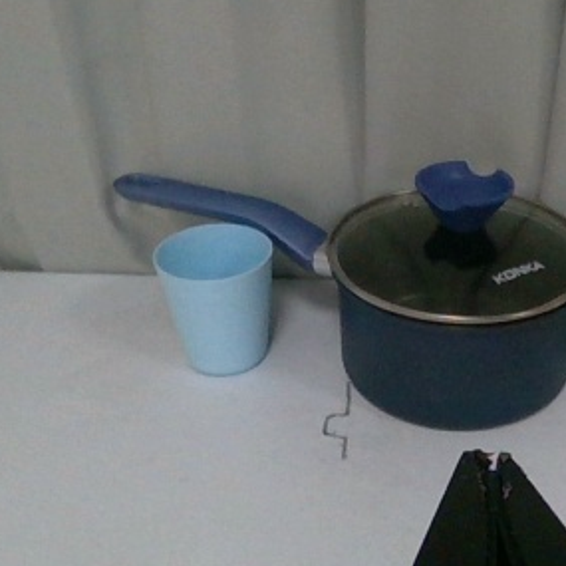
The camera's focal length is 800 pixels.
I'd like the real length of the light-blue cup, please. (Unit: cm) around 10.2 cm
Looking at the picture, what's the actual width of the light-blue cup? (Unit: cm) About 6.6 cm, judging by the image.
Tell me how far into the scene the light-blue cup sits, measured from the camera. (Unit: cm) I'd say 50.5 cm.
